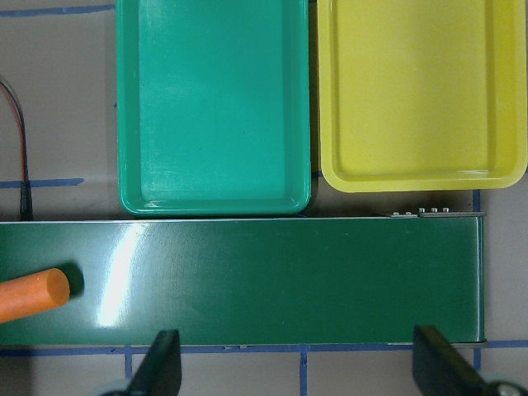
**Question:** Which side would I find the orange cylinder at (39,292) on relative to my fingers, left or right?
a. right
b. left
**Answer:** b. left

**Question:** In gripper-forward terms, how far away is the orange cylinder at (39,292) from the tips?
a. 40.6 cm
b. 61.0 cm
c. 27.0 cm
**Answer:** c. 27.0 cm

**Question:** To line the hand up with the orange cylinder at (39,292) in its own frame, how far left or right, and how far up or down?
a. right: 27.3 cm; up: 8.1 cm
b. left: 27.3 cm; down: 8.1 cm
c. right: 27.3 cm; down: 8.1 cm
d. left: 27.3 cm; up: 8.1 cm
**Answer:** b. left: 27.3 cm; down: 8.1 cm

